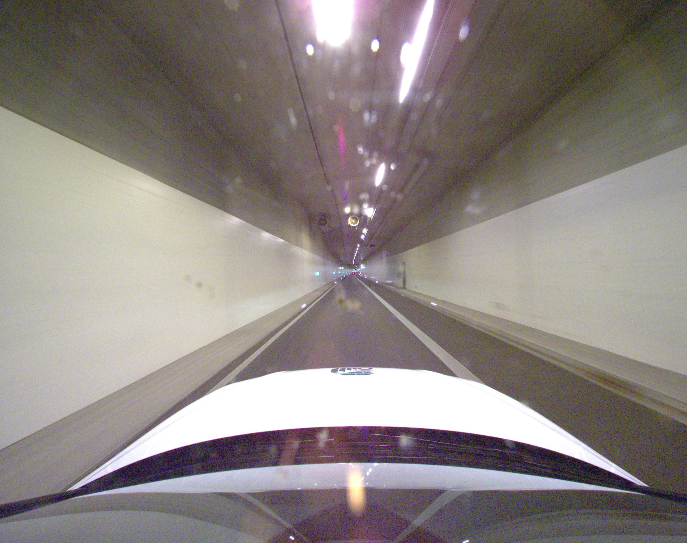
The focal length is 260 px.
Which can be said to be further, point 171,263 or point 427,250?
point 427,250

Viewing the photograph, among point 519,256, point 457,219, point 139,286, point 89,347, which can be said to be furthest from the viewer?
point 457,219

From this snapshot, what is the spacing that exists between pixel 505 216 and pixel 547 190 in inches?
63.6

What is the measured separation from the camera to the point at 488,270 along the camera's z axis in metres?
8.29

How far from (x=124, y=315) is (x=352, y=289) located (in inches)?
738

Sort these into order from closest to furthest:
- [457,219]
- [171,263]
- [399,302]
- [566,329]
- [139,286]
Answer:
[139,286], [171,263], [566,329], [457,219], [399,302]

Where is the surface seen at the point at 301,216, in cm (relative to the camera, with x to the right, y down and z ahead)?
(-305, -345, 1687)

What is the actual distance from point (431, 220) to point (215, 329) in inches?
465

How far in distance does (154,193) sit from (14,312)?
7.81 ft

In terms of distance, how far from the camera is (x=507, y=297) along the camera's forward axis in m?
7.37

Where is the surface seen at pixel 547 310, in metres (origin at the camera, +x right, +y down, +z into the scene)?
(4.54, 0.90, 5.86)

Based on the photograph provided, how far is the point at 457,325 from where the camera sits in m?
7.09

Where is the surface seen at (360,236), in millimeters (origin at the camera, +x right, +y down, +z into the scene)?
(1446, -3861, 30120)

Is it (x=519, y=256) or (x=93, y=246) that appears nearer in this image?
(x=93, y=246)

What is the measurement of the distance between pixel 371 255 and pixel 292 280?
38714mm

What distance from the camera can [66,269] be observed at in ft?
9.16

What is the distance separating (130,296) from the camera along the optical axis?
3576 millimetres

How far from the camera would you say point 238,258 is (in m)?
7.06

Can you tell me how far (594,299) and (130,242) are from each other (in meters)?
7.72

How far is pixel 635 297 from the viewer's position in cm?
404

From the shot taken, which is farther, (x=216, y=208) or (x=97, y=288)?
(x=216, y=208)

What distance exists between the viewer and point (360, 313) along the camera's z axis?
31.5 ft

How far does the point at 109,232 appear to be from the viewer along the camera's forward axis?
331cm
